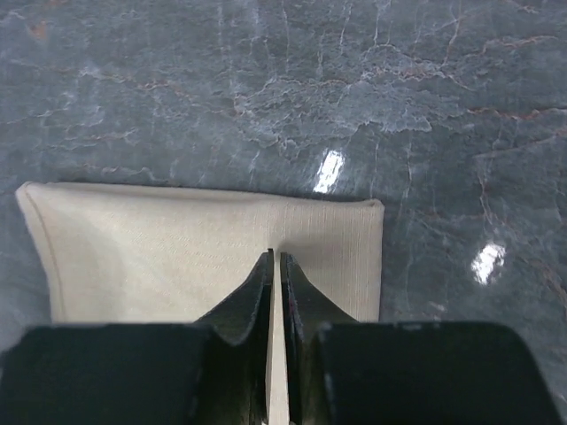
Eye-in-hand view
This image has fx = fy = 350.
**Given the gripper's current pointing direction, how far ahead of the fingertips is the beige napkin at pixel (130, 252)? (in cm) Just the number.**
4.1

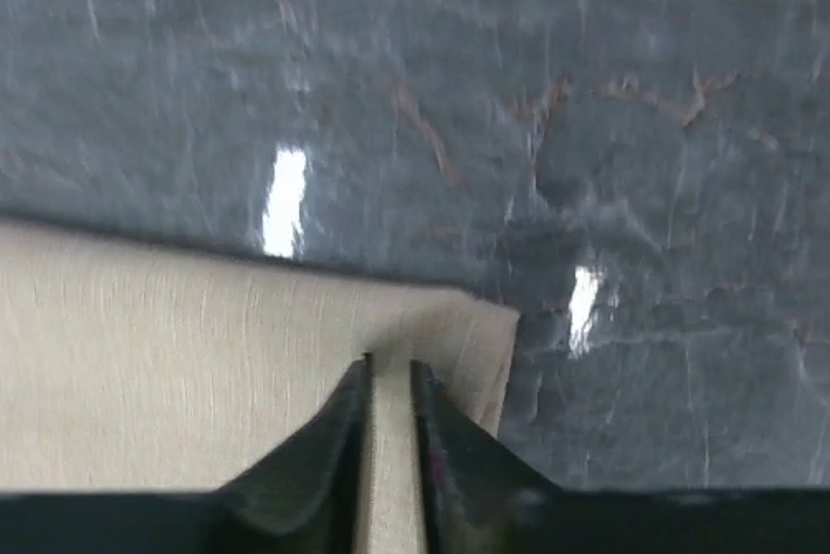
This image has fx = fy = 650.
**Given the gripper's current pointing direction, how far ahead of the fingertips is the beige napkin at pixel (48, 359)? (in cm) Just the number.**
1.8

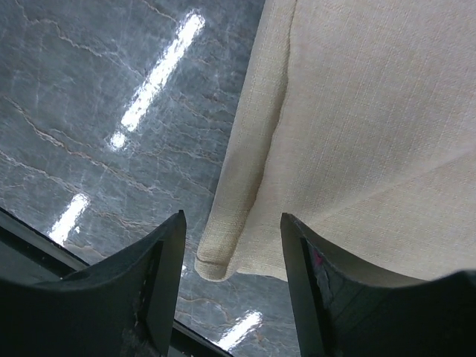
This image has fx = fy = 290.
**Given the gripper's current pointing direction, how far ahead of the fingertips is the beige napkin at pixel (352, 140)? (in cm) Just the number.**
3.9

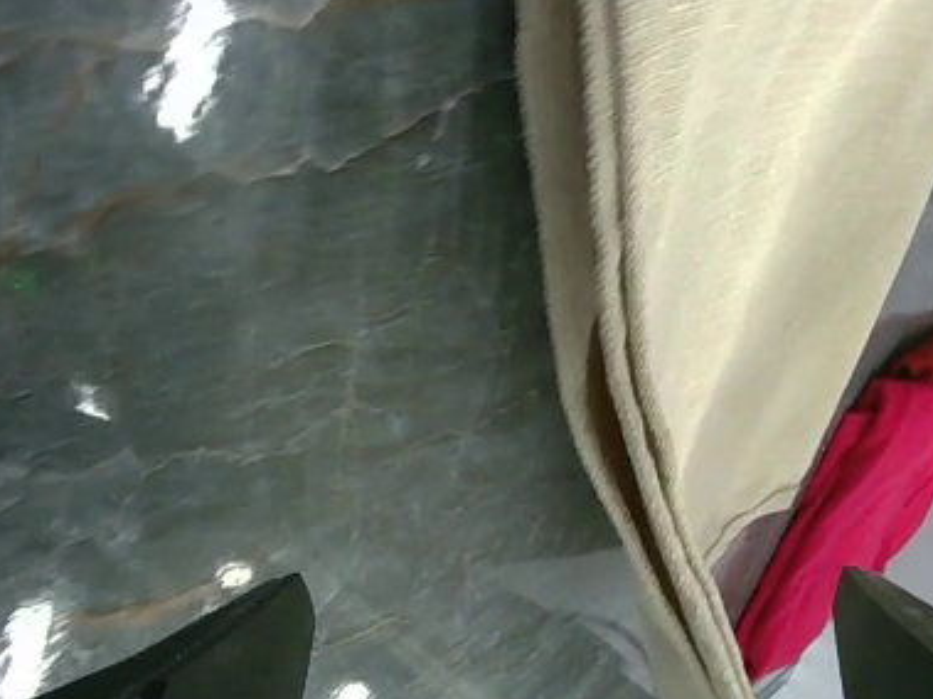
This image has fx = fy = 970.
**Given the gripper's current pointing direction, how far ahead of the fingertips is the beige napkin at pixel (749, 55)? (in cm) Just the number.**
10.4

